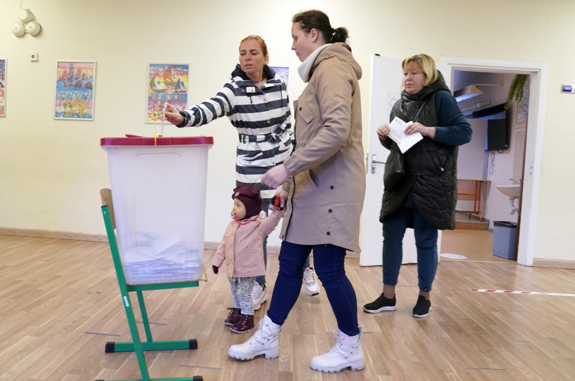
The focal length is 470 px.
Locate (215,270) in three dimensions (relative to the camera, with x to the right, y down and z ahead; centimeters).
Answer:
(-33, 37, 220)

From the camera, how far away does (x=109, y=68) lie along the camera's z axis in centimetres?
471

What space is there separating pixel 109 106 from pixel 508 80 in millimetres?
5885

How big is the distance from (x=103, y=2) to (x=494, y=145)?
6.29m

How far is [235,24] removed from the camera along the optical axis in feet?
15.1

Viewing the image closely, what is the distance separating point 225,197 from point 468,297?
2.46 m

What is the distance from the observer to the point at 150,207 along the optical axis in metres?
1.66

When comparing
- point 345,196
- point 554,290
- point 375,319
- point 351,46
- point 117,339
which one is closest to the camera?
point 345,196

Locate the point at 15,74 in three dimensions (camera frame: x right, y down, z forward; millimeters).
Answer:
(-2769, -1185, 4805)

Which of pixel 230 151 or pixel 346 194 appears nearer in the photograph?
pixel 346 194

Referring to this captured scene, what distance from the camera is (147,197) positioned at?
166 centimetres

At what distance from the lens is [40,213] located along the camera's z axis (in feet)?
15.9

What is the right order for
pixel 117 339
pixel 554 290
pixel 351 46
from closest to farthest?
pixel 117 339, pixel 554 290, pixel 351 46

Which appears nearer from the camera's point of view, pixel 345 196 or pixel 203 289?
pixel 345 196

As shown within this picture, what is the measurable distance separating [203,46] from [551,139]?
3534 mm

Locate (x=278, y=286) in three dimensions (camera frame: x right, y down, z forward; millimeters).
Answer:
(-35, 388, 1898)

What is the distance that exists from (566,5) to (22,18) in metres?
5.37

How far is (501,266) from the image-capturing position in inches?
180

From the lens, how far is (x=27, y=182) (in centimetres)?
485

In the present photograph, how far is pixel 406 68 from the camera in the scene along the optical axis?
2.63 meters

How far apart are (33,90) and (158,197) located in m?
3.91

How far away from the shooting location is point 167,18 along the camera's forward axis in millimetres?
4637
